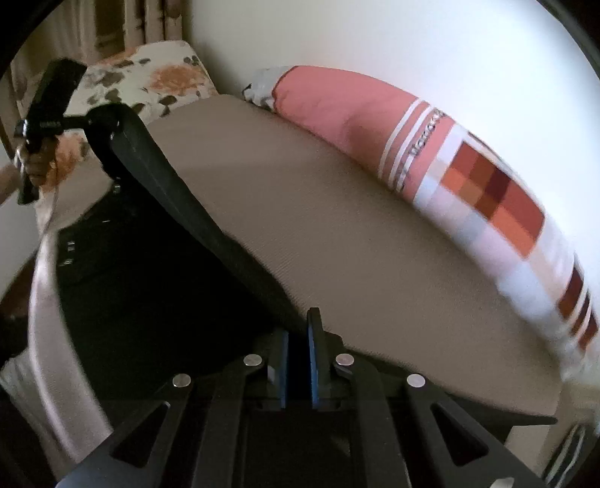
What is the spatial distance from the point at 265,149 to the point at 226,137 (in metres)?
0.096

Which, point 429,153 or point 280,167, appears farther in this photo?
point 280,167

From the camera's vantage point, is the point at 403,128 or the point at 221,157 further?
the point at 221,157

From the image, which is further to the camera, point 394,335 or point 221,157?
point 221,157

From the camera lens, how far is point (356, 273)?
276mm

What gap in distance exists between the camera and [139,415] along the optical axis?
4.0 cm

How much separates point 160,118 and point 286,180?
0.444m

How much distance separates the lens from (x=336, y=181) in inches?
14.41

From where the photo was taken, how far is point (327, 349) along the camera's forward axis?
8.2 centimetres

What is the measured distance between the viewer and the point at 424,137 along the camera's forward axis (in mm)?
274

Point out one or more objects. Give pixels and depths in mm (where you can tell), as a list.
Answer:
- bed [338, 244]: 297 mm
- black pants [158, 270]
- pink pillow [376, 123]: 317 mm

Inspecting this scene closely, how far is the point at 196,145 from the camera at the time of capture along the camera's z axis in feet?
1.308

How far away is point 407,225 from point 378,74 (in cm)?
28.6

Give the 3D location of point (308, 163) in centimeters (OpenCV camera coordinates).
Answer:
(1.5, -13.9, 38.6)

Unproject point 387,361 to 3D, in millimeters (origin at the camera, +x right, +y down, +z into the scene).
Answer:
(94, 125, 212)

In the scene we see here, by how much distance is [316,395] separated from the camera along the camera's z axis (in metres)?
0.062

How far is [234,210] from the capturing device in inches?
12.29

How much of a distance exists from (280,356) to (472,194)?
31.1cm
